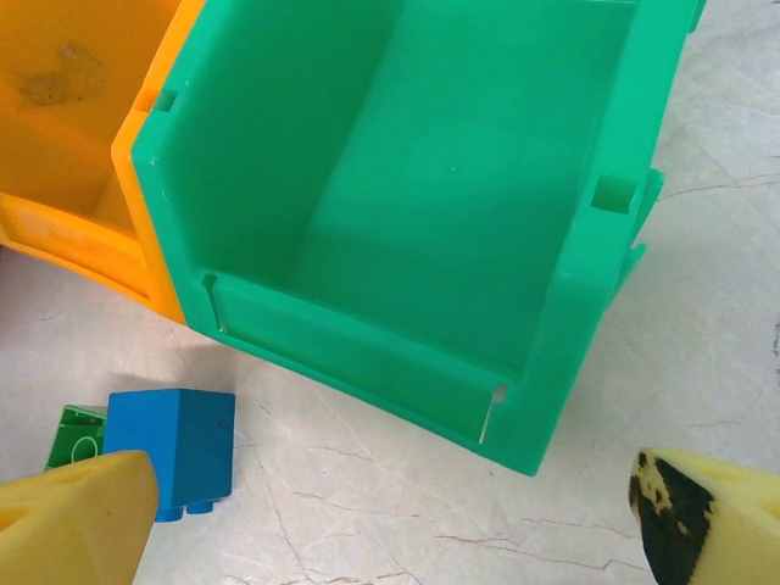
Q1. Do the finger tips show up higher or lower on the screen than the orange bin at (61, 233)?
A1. Lower.

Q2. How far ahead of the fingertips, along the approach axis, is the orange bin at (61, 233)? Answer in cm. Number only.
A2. 10.7

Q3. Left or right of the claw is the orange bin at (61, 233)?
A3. left

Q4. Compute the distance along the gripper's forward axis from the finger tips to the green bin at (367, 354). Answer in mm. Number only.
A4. 43

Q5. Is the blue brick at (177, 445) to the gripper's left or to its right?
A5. left

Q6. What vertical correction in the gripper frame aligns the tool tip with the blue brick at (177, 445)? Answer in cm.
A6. 4.3 down

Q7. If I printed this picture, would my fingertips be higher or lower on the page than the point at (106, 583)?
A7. Higher.

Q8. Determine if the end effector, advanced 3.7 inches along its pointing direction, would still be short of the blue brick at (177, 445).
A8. No.

